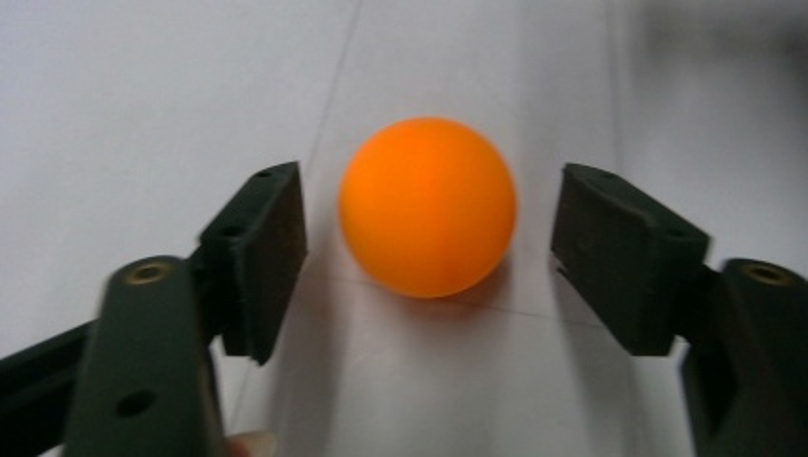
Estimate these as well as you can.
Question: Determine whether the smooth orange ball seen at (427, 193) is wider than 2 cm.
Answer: Yes

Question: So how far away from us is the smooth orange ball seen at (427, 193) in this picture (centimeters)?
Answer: 7.8 cm

